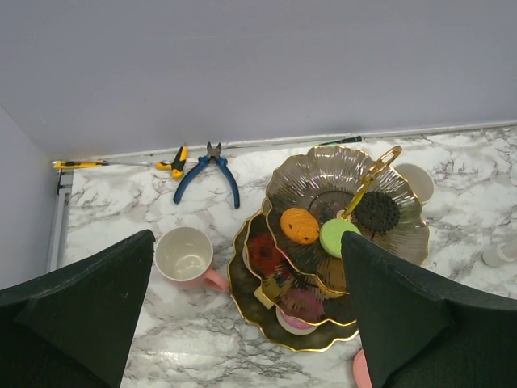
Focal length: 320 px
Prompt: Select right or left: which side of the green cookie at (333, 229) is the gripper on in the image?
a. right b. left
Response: b.

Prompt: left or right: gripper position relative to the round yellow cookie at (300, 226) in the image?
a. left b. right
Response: a.

